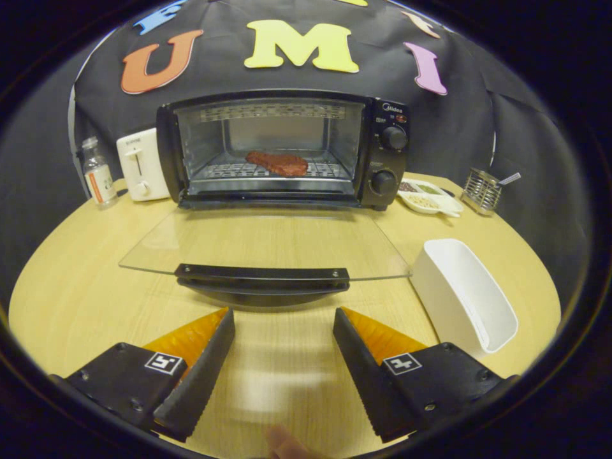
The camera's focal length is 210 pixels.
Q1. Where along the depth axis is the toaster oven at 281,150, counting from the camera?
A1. 44.6 cm

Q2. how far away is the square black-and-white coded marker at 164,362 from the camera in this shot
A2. 5.3 cm

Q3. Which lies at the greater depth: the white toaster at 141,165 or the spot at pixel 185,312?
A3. the white toaster at 141,165

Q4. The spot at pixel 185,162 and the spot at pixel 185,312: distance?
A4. 23.2 cm

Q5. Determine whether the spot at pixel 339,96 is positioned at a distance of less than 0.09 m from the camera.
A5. no

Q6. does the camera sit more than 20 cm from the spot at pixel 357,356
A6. no

